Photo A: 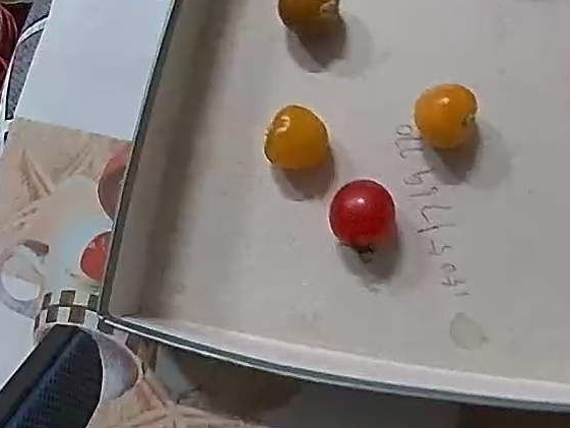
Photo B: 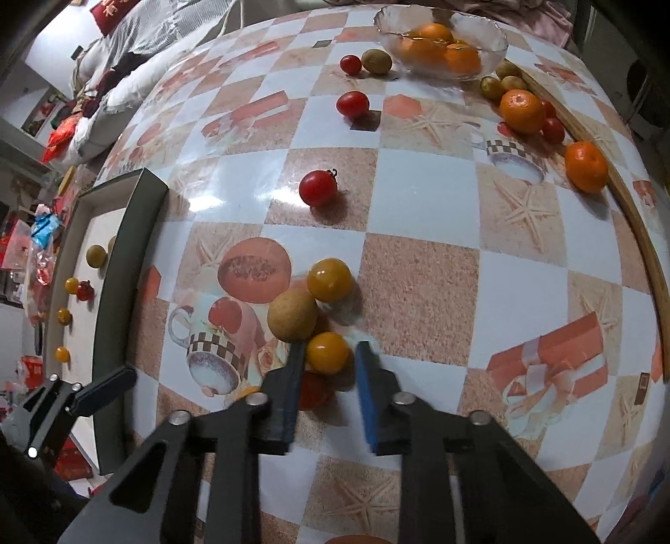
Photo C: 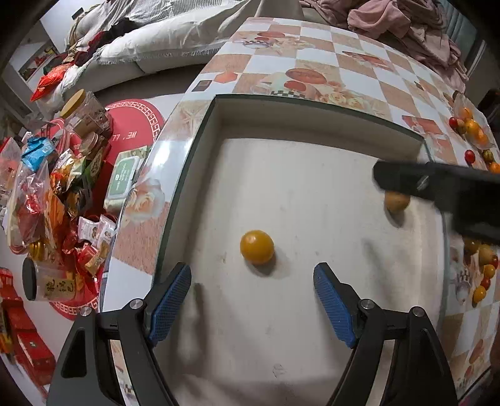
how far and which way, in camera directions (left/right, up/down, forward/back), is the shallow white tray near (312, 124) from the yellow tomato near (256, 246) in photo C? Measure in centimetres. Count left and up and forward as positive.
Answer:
(-5.2, 10.1, 4.0)
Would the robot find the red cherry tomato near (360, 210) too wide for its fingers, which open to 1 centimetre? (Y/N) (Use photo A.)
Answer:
Y
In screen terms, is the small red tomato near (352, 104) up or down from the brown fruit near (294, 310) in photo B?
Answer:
up
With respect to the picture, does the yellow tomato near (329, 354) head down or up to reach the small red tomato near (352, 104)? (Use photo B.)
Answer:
up
